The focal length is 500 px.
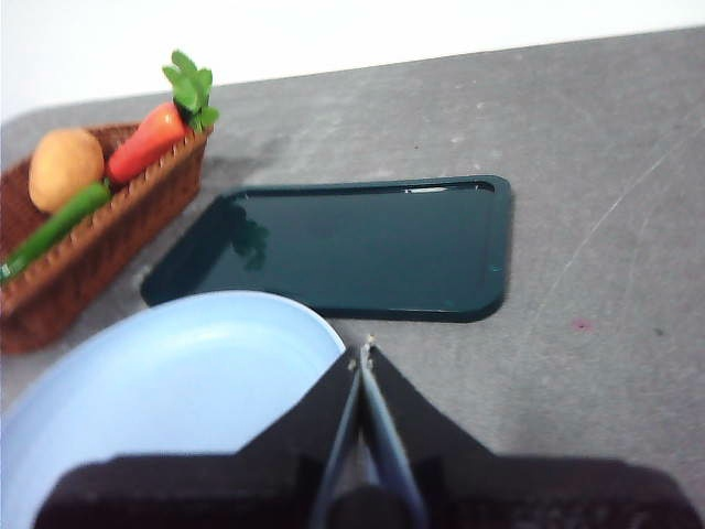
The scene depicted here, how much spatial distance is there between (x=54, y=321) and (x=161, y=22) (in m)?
0.602

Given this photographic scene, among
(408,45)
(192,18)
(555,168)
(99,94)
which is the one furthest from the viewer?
(99,94)

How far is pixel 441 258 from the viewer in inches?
13.39

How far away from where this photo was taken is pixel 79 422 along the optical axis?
29.3 cm

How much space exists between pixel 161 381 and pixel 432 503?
0.918ft

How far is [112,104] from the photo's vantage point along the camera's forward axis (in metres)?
0.859

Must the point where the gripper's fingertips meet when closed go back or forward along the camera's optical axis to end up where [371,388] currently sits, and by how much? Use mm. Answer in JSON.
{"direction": "back", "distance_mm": 28}

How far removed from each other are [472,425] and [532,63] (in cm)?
51.4

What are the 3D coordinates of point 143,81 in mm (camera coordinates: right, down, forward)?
(-370, -310, 849)

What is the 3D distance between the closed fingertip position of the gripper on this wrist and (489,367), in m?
0.151

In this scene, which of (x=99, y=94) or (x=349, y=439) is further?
(x=99, y=94)

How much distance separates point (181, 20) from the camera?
0.763 metres

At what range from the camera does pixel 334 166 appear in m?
0.495

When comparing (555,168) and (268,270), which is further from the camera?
(555,168)

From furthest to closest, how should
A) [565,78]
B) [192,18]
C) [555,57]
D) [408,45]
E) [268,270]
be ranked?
[192,18], [408,45], [555,57], [565,78], [268,270]

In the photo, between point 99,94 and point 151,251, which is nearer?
point 151,251

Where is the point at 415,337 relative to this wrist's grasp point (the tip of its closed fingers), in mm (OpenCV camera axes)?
(32, 18, 159)

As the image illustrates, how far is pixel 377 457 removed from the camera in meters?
0.103

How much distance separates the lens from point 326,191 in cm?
44.8

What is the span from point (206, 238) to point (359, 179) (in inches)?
5.83

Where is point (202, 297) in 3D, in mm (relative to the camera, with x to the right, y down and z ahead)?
(-103, 22, 322)

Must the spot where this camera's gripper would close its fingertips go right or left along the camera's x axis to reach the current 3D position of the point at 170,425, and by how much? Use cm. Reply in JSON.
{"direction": "left", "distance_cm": 10.6}

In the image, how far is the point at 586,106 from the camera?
0.486 m

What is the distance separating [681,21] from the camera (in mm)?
604

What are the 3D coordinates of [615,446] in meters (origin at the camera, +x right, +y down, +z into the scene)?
(0.111, 0.080, 0.218)

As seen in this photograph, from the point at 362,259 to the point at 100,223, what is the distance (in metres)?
0.189

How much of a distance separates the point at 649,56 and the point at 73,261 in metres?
0.603
